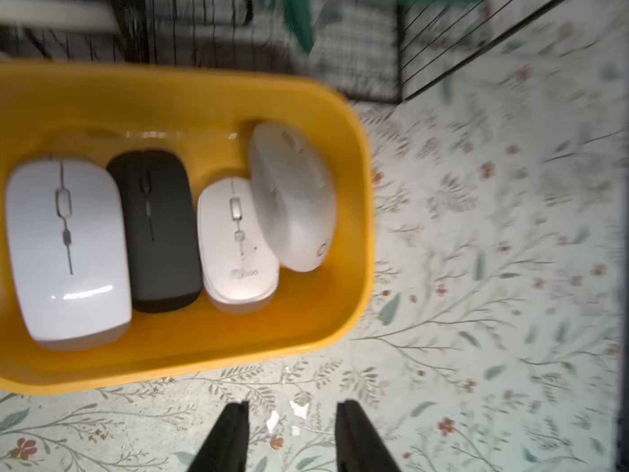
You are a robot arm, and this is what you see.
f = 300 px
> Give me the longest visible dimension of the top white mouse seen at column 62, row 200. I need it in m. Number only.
0.107
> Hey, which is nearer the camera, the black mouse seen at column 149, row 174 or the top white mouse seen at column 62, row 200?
top white mouse
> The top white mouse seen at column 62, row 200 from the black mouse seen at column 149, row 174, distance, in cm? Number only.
5.3
